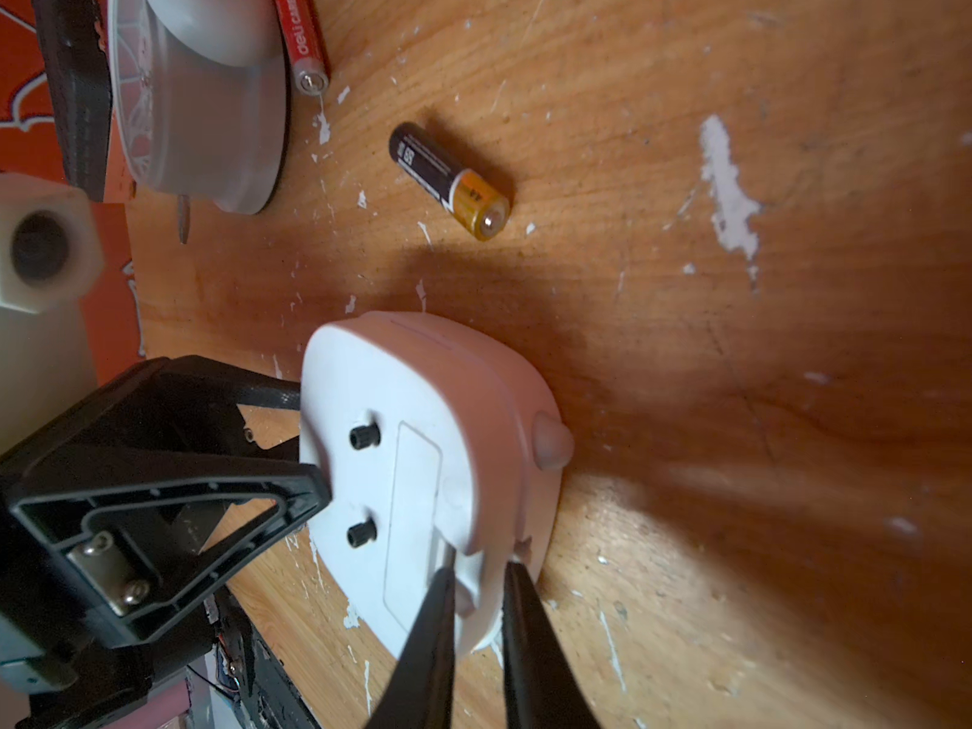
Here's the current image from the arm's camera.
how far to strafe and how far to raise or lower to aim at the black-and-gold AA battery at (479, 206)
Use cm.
0.2 cm left, then 7.2 cm up
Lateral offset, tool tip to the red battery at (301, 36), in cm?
7.8 cm left
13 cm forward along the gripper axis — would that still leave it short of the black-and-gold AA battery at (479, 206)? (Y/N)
N
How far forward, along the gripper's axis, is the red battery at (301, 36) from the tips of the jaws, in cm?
Approx. 14.8 cm
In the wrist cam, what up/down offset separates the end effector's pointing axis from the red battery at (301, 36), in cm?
12.3 cm up
